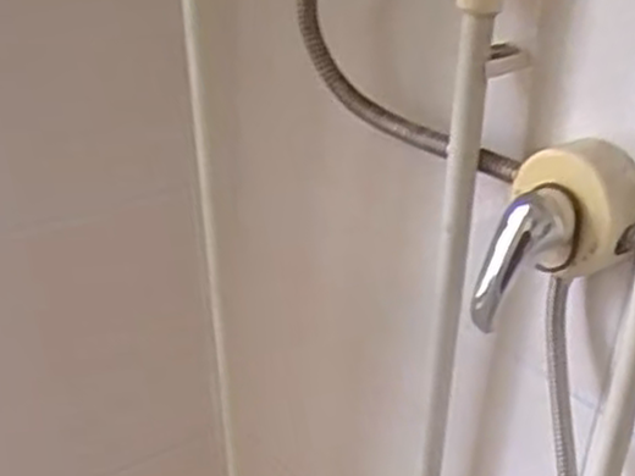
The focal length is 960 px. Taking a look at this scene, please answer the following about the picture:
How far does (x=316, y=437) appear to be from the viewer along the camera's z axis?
37.82 inches

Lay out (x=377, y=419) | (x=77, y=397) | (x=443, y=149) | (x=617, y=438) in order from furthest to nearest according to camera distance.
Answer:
1. (x=77, y=397)
2. (x=377, y=419)
3. (x=443, y=149)
4. (x=617, y=438)

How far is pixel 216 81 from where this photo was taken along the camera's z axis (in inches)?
40.18

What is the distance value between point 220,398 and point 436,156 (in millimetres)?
463

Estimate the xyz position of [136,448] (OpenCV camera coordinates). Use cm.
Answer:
(-18.4, 22.1, 101.6)

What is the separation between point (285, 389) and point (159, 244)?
0.192 m

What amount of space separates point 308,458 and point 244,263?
0.685ft

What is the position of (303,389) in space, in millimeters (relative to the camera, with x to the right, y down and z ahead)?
(-11, 153, 961)

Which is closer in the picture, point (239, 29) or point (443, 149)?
point (443, 149)

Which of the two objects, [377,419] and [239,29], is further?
[239,29]

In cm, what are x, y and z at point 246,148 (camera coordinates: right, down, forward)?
(-6.3, -8.3, 92.7)

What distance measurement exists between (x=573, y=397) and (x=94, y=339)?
514 mm

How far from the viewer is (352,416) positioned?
0.907 metres

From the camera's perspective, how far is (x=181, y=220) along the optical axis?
952 mm

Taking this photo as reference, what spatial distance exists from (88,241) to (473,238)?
42.4 centimetres

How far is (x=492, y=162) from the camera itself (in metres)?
0.624

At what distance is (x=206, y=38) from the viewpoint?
994mm

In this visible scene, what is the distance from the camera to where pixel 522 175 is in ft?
1.920

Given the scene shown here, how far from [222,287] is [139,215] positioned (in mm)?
121

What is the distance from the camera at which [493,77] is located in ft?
1.946

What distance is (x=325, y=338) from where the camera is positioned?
36.38 inches

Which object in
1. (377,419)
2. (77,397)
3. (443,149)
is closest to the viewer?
(443,149)
